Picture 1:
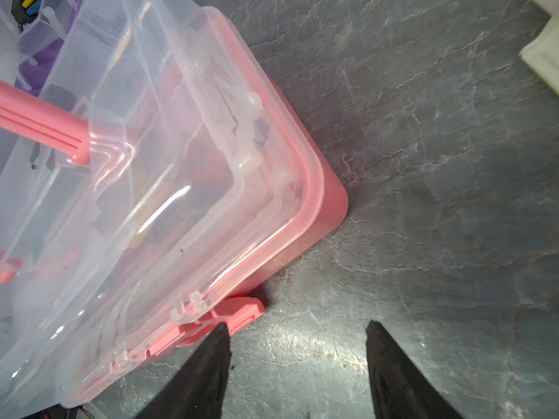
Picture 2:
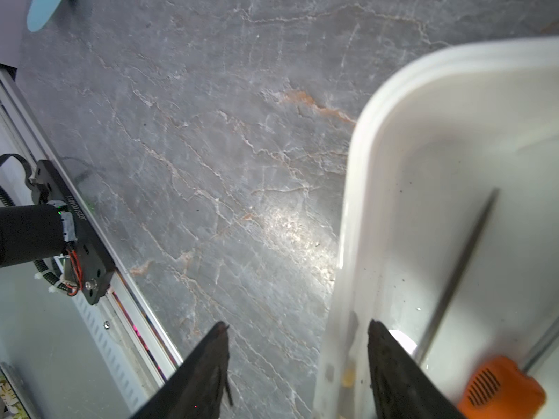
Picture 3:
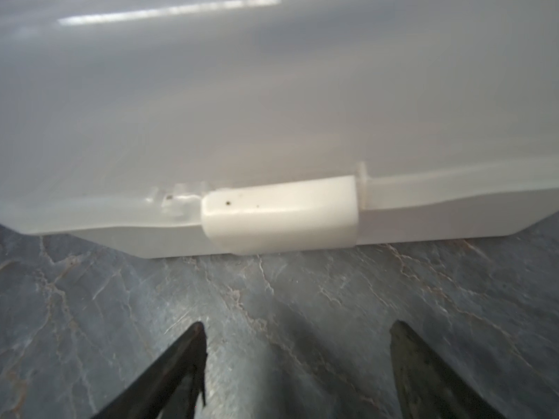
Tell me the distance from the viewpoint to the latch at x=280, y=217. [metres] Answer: ~0.068 meters.
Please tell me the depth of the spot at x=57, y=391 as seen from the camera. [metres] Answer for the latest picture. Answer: ~0.148 meters.
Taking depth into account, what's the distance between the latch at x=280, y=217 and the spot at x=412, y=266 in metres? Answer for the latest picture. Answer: ~0.099 meters.
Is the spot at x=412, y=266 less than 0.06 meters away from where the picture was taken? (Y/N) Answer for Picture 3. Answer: N.
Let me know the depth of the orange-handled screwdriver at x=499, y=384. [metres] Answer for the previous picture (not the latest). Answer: ~0.103 meters.
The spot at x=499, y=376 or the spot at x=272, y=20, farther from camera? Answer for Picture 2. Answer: The spot at x=272, y=20.
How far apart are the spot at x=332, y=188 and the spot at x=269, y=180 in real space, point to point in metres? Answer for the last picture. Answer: ~0.019 meters.
